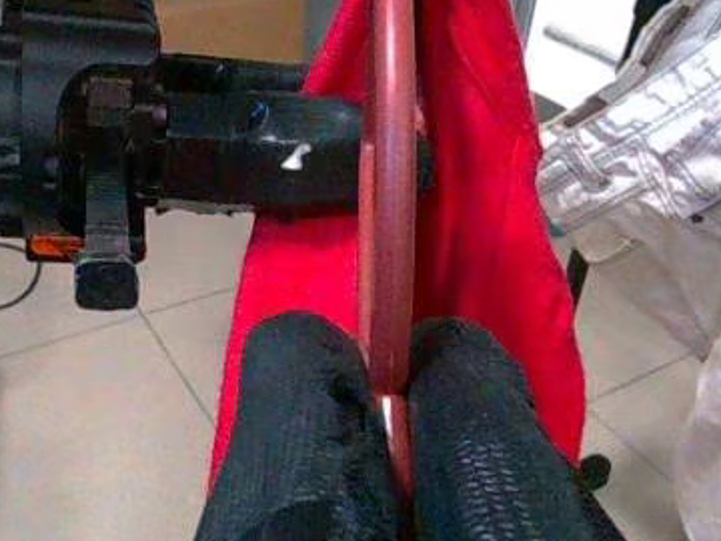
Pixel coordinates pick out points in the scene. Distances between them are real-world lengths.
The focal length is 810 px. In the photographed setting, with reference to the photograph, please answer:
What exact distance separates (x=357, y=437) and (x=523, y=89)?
127 millimetres

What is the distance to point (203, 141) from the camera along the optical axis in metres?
0.169

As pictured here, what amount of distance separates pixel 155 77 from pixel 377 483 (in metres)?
0.132

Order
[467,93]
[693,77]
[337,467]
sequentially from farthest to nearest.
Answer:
[693,77] > [467,93] > [337,467]

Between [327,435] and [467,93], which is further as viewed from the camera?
[467,93]

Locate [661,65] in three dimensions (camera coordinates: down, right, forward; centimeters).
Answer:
(-16.6, 24.3, 67.0)

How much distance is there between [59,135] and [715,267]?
1.763 ft

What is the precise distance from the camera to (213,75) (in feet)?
0.649

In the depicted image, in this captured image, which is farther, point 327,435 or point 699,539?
point 699,539

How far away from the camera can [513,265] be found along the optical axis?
180 millimetres

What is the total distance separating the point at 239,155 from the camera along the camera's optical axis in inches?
6.72

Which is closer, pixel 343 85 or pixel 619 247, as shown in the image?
pixel 343 85

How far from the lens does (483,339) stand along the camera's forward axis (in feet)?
0.296

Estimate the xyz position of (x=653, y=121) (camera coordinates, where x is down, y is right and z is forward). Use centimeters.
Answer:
(-10.3, 20.2, 57.2)

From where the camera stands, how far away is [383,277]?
8.1cm

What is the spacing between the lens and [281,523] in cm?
6.1

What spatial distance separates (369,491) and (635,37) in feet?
2.356

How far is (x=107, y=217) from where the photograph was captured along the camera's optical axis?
163mm

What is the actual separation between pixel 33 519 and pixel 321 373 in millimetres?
1050

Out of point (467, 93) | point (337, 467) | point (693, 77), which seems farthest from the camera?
point (693, 77)

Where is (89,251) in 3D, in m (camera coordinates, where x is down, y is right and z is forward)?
(-0.004, -0.054, 0.159)

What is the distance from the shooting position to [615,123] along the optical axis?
1.944ft
